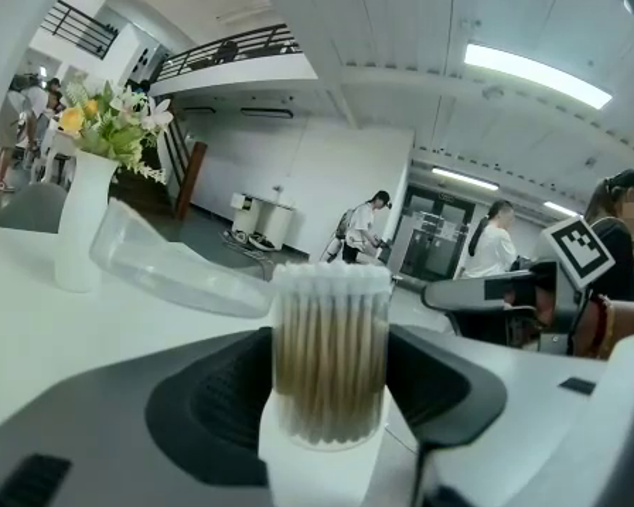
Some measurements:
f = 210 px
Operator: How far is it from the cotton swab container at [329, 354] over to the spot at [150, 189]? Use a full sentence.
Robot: The distance from the cotton swab container at [329, 354] to the spot at [150, 189] is 3.74 meters.
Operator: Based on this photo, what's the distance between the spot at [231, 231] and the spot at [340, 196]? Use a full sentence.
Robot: From the spot at [231, 231] to the spot at [340, 196] it is 1.76 meters.
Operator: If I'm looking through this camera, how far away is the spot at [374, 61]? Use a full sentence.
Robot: The z-distance from the camera to the spot at [374, 61] is 1.71 meters.
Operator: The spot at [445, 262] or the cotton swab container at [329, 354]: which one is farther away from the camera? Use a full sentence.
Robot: Comparing the spot at [445, 262] with the cotton swab container at [329, 354], the object at greater depth is the spot at [445, 262].
